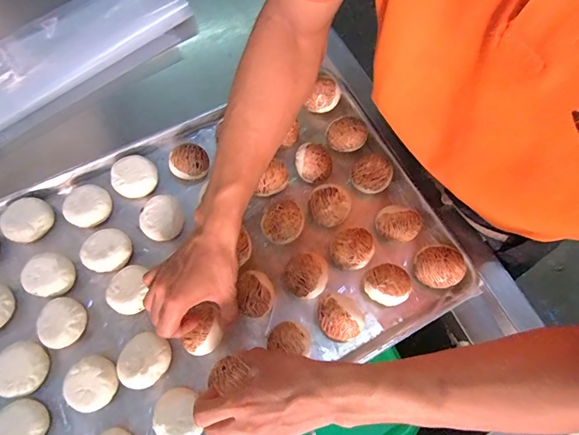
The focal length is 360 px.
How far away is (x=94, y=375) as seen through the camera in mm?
402

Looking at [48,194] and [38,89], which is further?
[38,89]

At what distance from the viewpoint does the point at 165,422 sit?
382mm

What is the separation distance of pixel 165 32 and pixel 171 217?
35.0 cm

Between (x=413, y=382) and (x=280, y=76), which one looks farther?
(x=280, y=76)

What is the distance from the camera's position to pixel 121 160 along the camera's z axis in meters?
0.498

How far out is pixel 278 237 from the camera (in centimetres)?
46.7

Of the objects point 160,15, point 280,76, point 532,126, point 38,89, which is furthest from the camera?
point 160,15

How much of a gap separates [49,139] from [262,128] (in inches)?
14.61

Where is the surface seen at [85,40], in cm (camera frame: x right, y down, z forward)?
(-33.1, -28.6, 58.5)

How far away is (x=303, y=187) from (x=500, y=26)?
0.322m

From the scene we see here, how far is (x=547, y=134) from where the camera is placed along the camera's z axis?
0.814 feet

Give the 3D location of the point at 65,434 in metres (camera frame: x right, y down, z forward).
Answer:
(-0.251, 0.242, 0.405)

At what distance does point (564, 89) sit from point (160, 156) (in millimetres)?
473

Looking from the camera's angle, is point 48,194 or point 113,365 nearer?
point 113,365

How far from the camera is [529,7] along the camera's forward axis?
207 mm

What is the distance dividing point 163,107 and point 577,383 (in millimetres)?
630

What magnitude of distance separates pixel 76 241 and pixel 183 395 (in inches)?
9.91

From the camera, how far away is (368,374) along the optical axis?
0.317 meters

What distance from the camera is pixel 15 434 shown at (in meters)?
0.378

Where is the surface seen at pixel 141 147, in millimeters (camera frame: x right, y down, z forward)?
(-211, -99, 516)

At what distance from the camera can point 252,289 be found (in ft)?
1.420

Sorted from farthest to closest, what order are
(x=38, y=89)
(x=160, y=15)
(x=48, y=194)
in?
(x=160, y=15) > (x=38, y=89) > (x=48, y=194)
